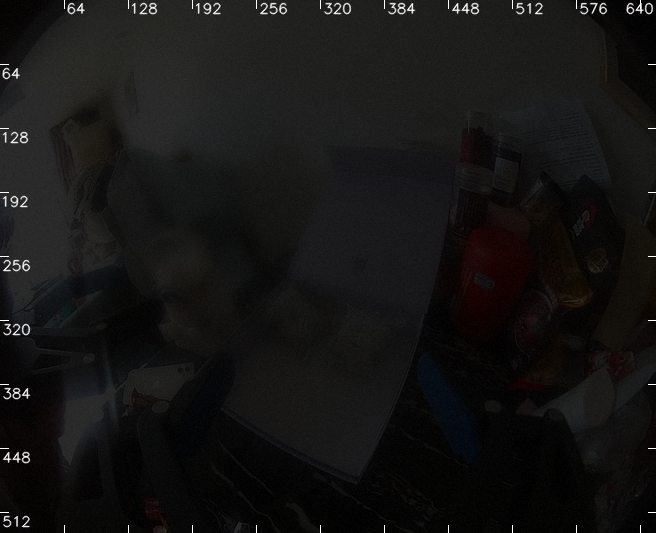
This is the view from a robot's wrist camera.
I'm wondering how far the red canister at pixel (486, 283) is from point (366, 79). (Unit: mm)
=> Roughly 478 mm in a straight line.
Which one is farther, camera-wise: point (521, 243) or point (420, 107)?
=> Looks like point (420, 107).
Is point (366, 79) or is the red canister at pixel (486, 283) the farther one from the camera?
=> Point (366, 79), it's more distant.
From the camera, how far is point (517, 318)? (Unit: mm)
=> 285 mm or so.
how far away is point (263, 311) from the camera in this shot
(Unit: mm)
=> It's about 361 mm away.
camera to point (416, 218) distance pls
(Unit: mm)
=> It's 365 mm away.
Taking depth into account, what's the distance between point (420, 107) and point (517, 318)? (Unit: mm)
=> The distance is about 425 mm.
